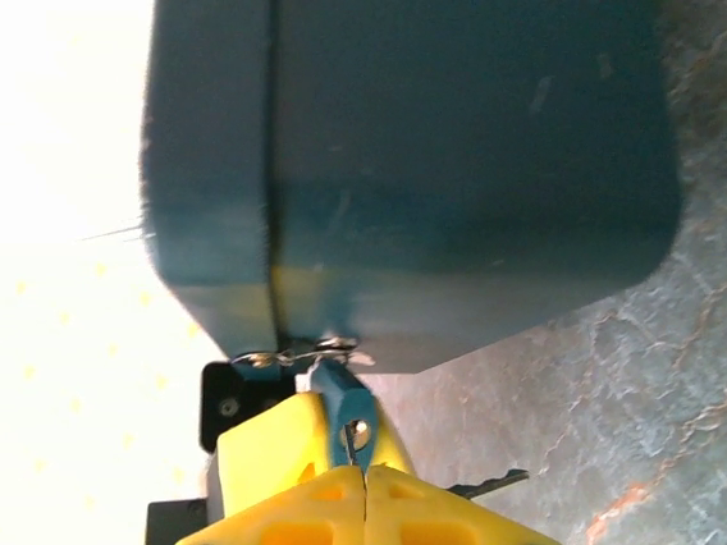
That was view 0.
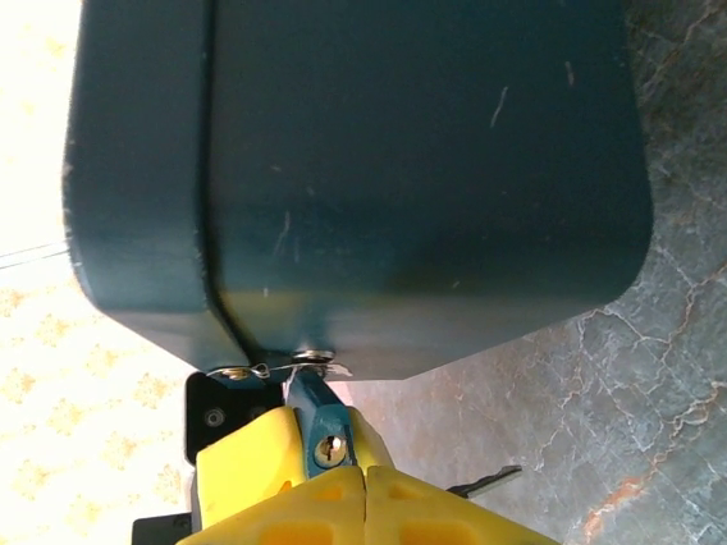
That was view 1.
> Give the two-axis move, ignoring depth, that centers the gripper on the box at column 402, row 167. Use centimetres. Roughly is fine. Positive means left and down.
+0, -6
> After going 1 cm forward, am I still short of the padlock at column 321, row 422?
yes
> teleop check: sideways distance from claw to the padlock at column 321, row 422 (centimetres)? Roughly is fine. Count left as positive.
+1
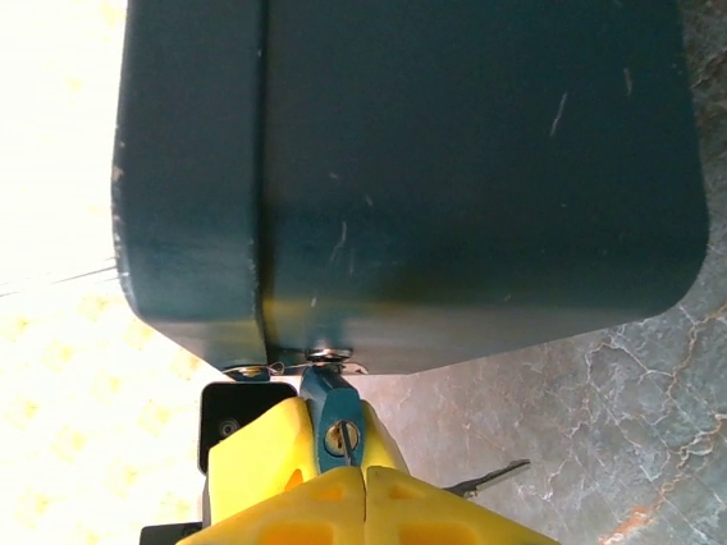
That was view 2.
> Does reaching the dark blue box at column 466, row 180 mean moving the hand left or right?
right
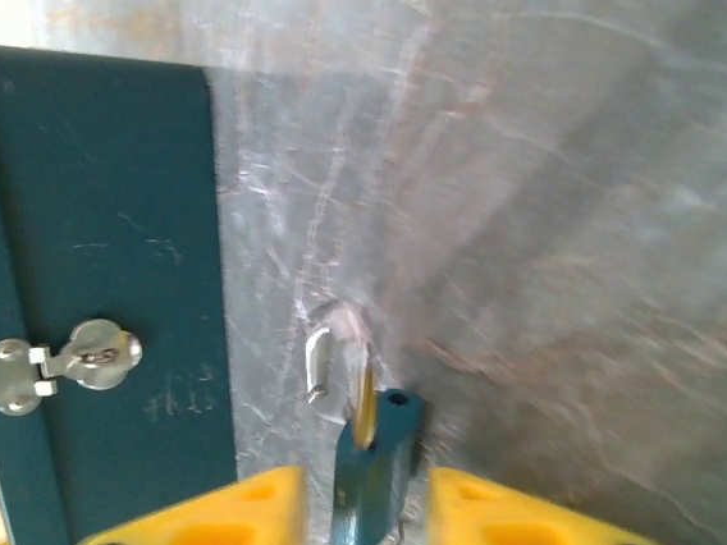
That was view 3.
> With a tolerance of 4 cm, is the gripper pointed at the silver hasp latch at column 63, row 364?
no
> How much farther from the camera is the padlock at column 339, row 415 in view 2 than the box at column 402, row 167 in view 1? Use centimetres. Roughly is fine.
5
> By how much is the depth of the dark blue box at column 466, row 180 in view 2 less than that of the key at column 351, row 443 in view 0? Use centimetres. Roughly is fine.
6
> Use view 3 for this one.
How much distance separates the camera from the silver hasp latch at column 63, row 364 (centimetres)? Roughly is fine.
14
